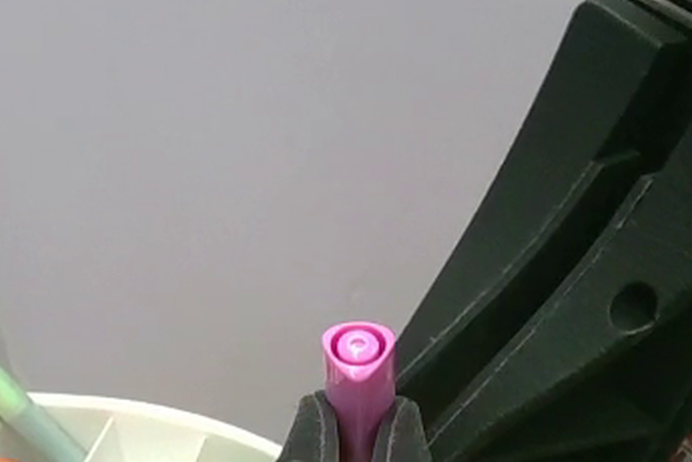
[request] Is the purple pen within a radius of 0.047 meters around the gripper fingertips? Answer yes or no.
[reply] yes
